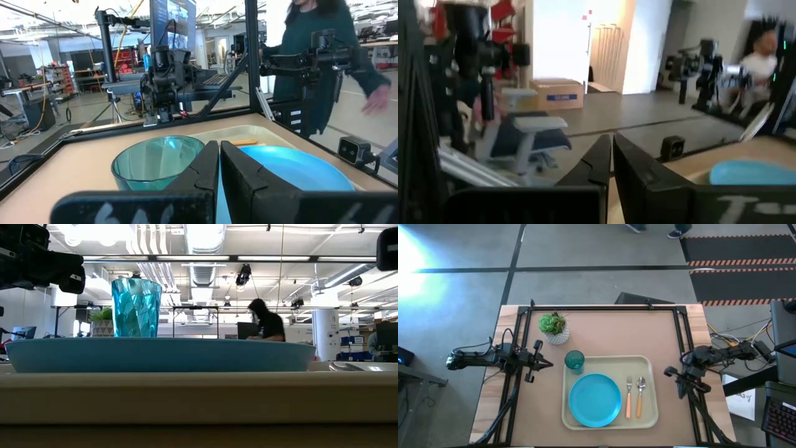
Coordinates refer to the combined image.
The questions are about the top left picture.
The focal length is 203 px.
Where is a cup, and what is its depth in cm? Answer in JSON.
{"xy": [158, 163], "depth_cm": 23.5}
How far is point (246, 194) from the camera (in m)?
0.063
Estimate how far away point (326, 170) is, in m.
0.354
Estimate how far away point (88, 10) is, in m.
4.894
